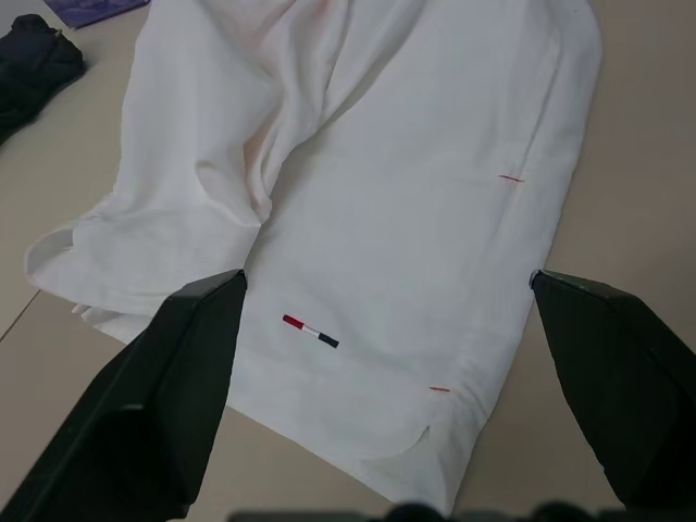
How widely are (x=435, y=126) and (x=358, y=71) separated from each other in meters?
0.07

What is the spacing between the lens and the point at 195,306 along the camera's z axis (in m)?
0.07

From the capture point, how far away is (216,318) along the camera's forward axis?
0.271 ft

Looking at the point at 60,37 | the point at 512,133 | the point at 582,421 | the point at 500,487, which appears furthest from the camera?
the point at 60,37

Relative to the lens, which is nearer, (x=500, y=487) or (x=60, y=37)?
(x=500, y=487)

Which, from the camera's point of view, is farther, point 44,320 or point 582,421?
point 44,320

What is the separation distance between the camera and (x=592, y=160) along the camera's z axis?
20.6 centimetres

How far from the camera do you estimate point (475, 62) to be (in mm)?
253

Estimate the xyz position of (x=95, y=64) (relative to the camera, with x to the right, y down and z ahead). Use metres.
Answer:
(-0.273, -0.214, 0.456)

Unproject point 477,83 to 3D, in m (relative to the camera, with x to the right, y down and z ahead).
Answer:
(0.076, -0.105, 0.249)

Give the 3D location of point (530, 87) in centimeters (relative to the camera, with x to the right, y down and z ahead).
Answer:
(10.0, -9.7, 23.5)

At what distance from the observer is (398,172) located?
0.24m

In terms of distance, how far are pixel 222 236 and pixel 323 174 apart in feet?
0.23

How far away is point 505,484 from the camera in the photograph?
0.511 ft

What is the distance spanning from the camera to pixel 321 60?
0.935 feet

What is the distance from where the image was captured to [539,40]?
0.799 ft

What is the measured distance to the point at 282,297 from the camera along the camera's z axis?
0.739 ft

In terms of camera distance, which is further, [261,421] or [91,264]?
[91,264]

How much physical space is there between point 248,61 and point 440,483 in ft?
0.86

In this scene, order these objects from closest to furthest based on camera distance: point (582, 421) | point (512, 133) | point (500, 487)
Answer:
point (582, 421) → point (500, 487) → point (512, 133)

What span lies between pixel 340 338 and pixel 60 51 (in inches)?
17.59

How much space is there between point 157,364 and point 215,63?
254 mm

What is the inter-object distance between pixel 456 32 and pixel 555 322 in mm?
232
